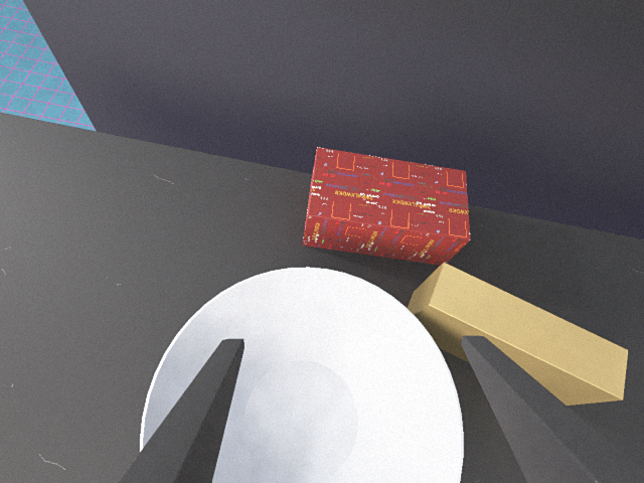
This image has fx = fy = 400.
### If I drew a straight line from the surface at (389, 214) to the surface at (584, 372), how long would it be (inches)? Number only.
9

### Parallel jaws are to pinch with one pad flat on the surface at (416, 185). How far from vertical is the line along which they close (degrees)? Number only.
0

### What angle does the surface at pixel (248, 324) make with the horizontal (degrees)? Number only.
47

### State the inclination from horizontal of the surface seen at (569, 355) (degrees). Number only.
0

